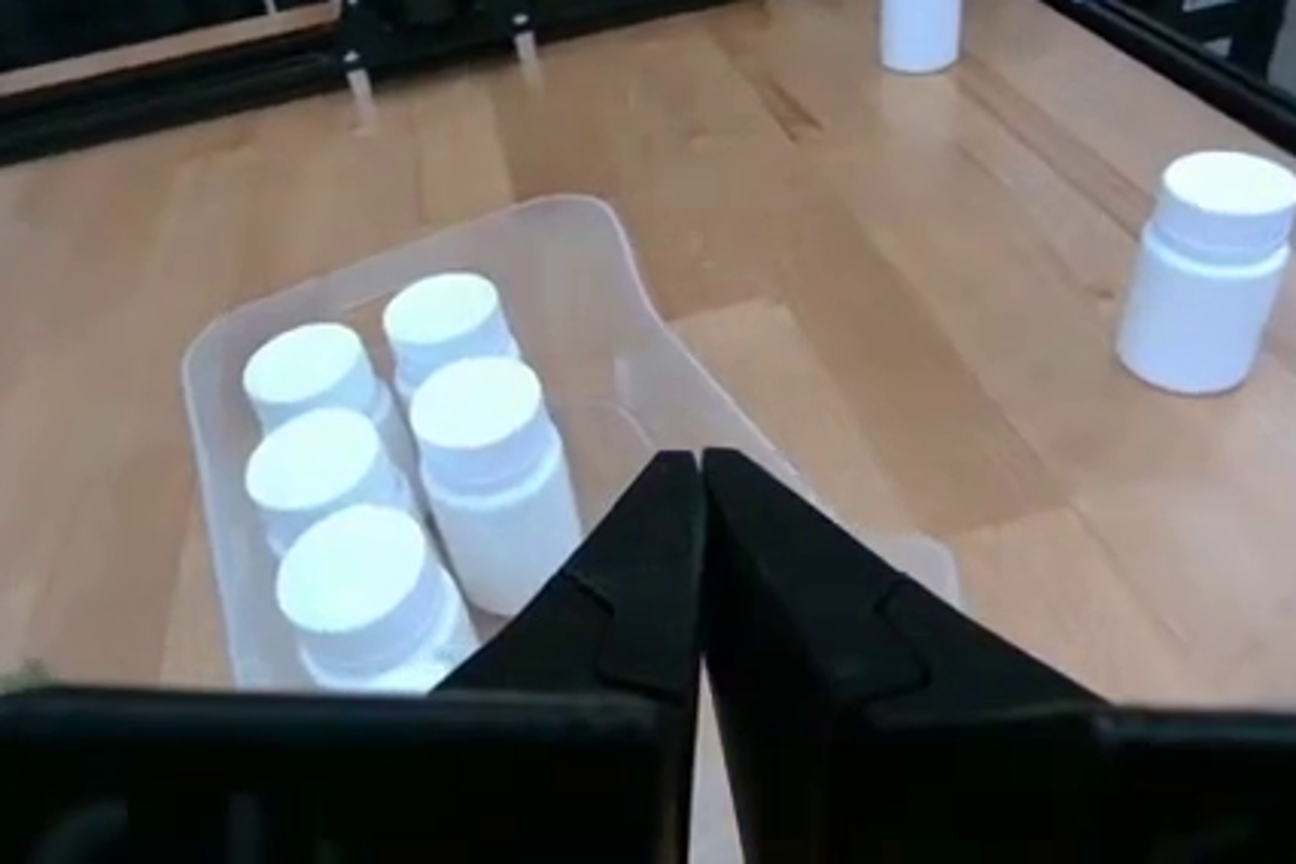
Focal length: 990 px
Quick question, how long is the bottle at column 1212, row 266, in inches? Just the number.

3.0

